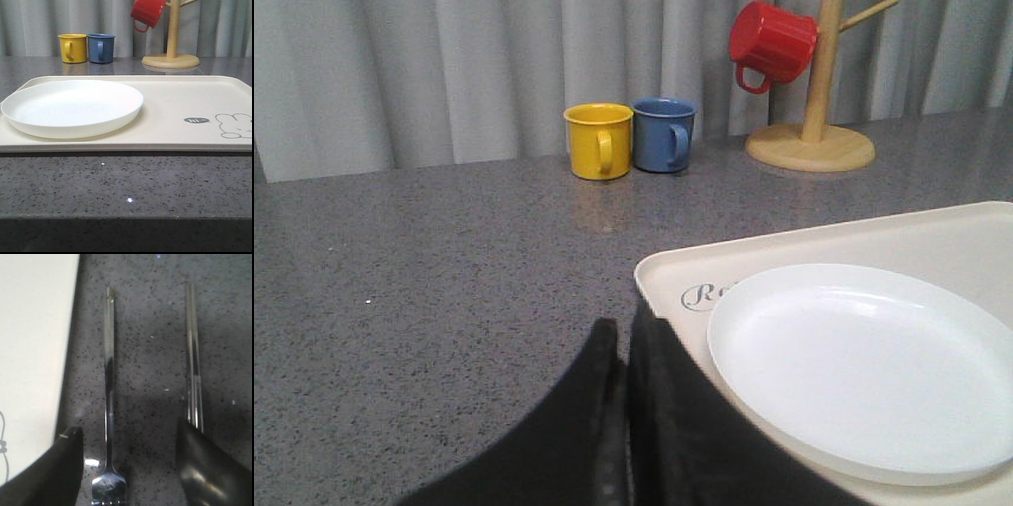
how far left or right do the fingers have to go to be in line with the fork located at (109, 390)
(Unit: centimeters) Probably 1.7 cm to the left.
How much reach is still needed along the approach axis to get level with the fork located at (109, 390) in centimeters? Roughly 8.5 cm ahead of the tips.
